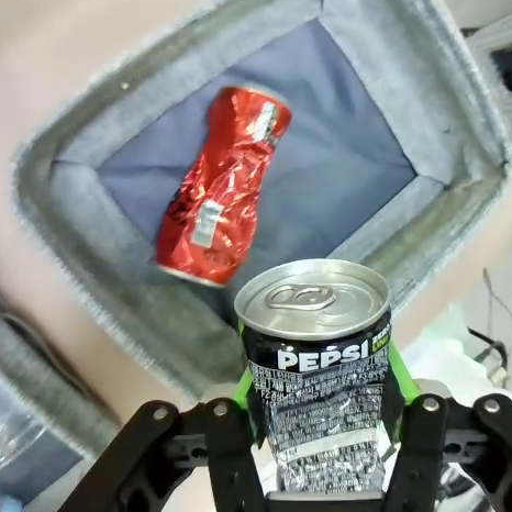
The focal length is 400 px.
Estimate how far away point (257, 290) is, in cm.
13.2
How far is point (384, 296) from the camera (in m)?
0.123
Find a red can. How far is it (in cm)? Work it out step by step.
Position in the image: (219, 185)
Edges: (189, 279), (258, 91)
Size in the image = √((258 − 189)² + (279 − 91)²) = 200 px
True size ≈ 12.0 cm
Distance from the camera = focal length × true size ÷ size in the image = 400 × 12.0 ÷ 200 = 24.0 cm
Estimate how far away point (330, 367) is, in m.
0.113
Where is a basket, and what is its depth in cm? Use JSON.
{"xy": [408, 62], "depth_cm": 29.2}
